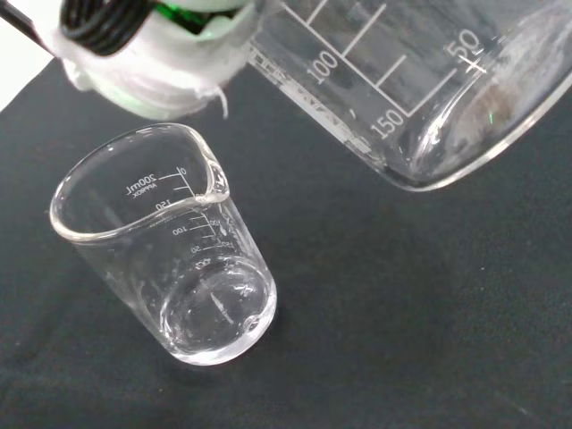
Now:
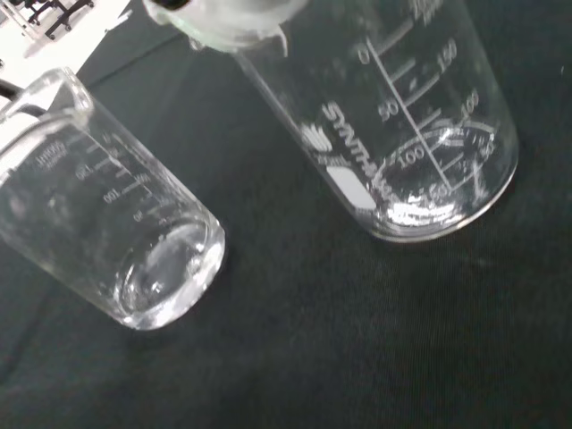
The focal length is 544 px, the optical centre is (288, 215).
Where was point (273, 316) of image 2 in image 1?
[325, 396]
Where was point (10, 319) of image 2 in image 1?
[25, 296]
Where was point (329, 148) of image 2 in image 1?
moved
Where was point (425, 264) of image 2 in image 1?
[472, 396]
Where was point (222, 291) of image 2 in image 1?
[273, 351]
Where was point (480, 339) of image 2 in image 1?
out of view
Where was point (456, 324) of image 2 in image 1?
out of view
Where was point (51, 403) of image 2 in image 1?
[84, 408]
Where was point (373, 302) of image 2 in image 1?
[422, 415]
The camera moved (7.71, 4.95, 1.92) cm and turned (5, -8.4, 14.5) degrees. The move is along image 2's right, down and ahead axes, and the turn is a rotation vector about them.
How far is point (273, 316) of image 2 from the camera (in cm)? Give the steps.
In image 1: (325, 396)
Lens distortion: small
With the camera's turn undone = (325, 396) rotated by (-5, 8.4, -14.5) degrees = (462, 429)
Parallax in x = 462 − 273 = 189 px
Pixels from centre = 462 − 288 = 174 px
Depth = (focal length × move right − pixels from centre × move ahead) / parallax = (544 × 7.71 − 174 × 1.92) / 189 = (4194.24 − 334.08) / 189 = 3860.16 / 189 = 20.4 cm
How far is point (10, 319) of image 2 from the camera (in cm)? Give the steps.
In image 1: (25, 296)
Lens distortion: small
With the camera's turn undone = (25, 296) rotated by (-5, 8.4, -14.5) degrees = (145, 391)
Parallax in x = 145 − 10 = 135 px
Pixels from centre = 145 − 288 = -143 px
Depth = (focal length × move right − pixels from centre × move ahead) / parallax = (544 × 7.71 − (-143) × 1.92) / 135 = (4194.24 − (-274.56)) / 135 = 4468.8 / 135 = 33.1 cm
